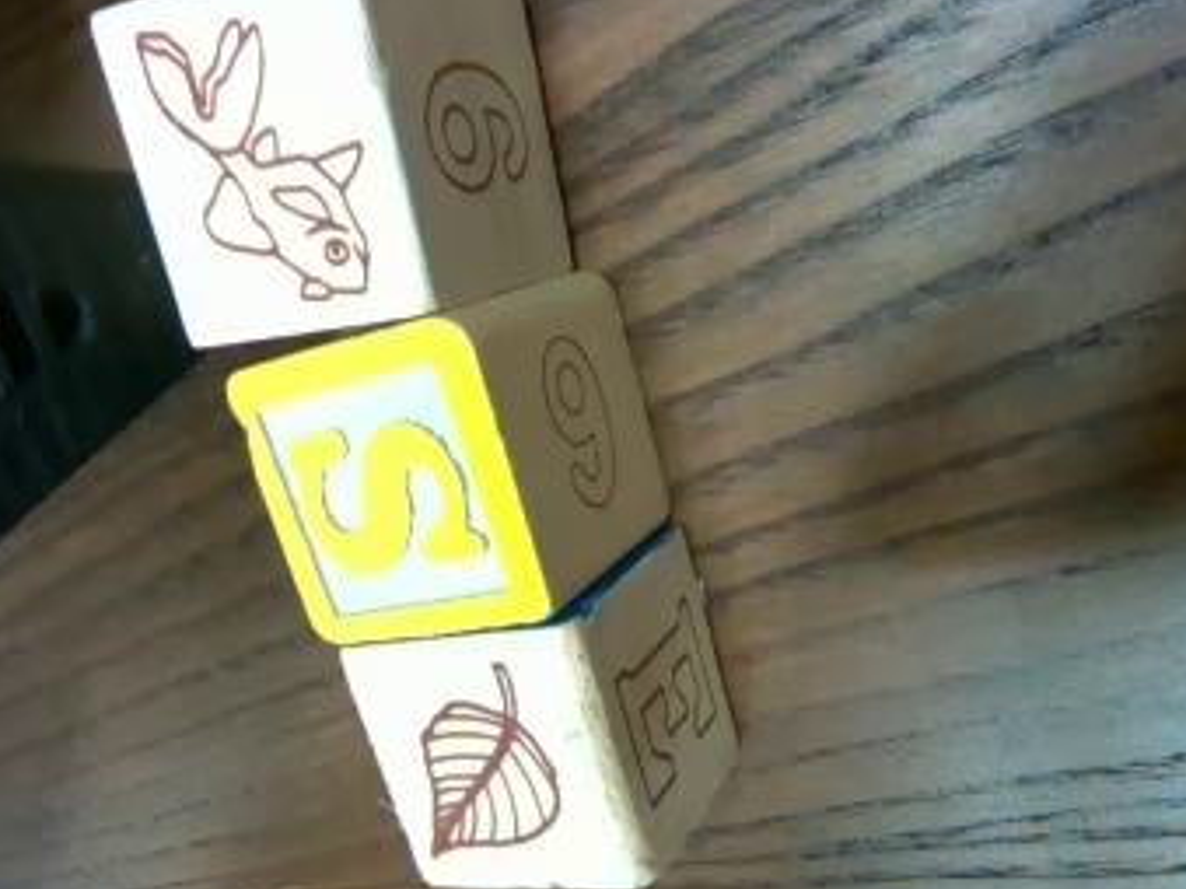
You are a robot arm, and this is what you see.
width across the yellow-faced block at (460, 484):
1.2 inches
